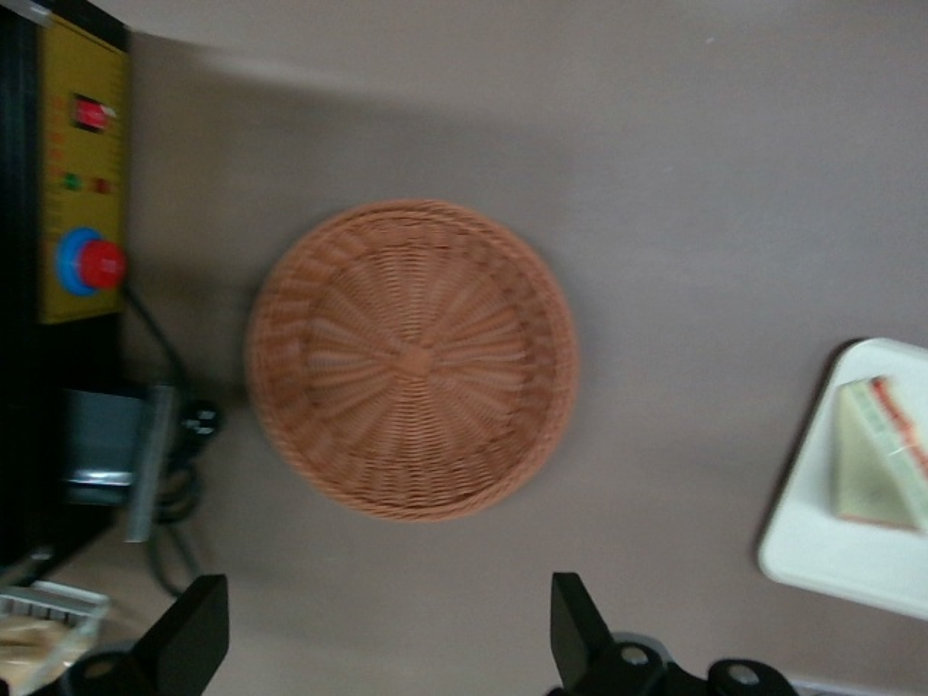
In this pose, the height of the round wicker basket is 2.2 inches.
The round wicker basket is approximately 11.5 inches in width.
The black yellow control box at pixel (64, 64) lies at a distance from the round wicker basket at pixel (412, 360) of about 13.8 inches.
